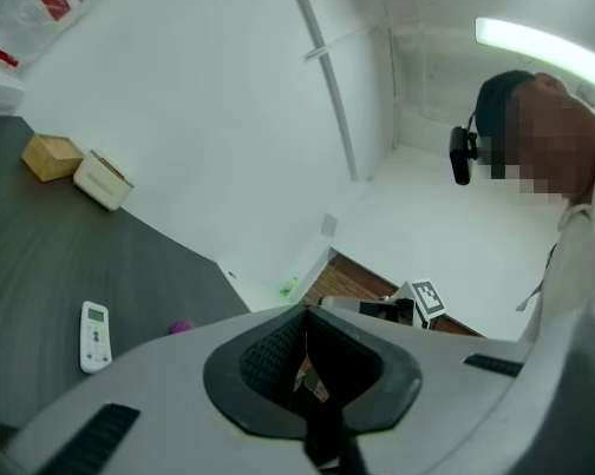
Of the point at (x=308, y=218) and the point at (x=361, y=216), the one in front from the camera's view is the point at (x=308, y=218).
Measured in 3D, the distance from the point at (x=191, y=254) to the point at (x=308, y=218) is 0.96 metres.
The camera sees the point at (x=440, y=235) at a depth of 1.41 metres.
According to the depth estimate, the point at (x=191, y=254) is 0.87 metres from the camera.
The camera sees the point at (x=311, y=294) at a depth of 1.82 metres.
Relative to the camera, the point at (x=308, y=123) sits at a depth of 1.02 metres.
